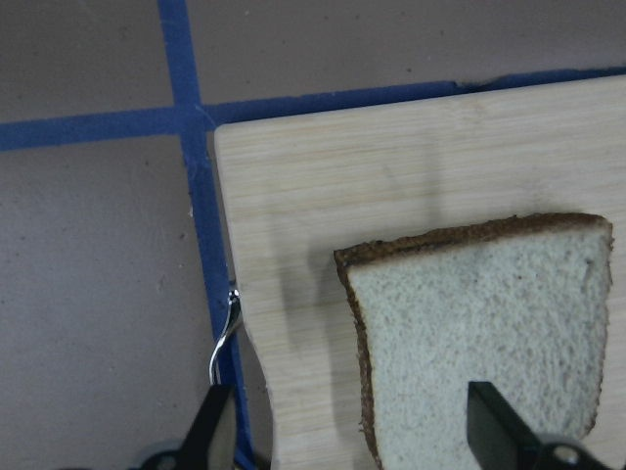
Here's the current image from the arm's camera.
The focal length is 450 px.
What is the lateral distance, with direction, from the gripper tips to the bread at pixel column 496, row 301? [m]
Right by 0.058 m.
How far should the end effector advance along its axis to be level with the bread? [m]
0.020 m.
